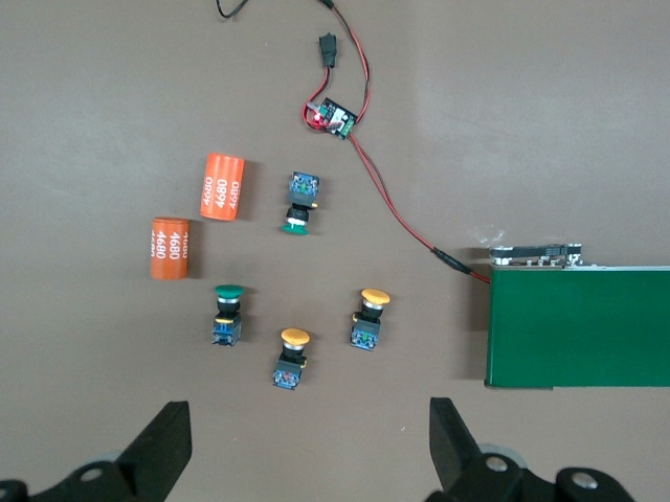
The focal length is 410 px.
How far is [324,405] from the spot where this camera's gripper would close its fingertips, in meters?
0.455

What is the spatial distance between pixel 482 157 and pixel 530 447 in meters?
0.424

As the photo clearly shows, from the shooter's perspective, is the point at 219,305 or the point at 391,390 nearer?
the point at 219,305

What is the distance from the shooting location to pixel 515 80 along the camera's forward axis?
20.34 inches

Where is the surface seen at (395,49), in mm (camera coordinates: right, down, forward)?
(73, -264, 516)

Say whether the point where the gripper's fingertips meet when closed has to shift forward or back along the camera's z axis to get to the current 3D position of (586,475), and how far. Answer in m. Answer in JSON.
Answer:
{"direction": "back", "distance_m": 0.068}

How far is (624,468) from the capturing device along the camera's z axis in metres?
0.589

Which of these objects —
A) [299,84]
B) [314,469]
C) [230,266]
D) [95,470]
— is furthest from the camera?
[314,469]

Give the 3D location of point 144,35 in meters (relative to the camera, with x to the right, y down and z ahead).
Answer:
(-0.251, -0.287, 0.522)

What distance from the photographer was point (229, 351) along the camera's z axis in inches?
23.02

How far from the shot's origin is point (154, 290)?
0.575 meters

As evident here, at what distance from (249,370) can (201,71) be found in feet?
1.364

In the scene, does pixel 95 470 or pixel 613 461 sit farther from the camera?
pixel 613 461

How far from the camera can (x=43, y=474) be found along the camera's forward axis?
61.9 cm

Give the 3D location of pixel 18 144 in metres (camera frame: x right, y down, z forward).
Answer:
(-0.436, -0.151, 0.548)

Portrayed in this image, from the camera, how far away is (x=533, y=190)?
53.7 cm

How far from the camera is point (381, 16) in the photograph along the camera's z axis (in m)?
0.510

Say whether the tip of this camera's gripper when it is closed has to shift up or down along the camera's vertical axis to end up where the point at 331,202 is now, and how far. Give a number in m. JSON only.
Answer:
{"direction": "up", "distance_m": 0.134}

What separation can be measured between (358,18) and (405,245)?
0.298m

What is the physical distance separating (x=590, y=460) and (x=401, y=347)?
1.079 ft

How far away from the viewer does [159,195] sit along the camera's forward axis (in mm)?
555

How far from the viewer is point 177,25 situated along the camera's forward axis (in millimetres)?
520

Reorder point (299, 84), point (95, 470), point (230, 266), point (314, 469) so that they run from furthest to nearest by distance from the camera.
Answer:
point (314, 469) > point (230, 266) > point (299, 84) > point (95, 470)

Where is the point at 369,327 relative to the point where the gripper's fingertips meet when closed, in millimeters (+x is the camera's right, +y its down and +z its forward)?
(51, 34, 376)

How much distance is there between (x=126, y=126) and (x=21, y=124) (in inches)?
5.63

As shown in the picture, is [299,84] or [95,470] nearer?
[95,470]

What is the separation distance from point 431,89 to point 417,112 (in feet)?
0.111
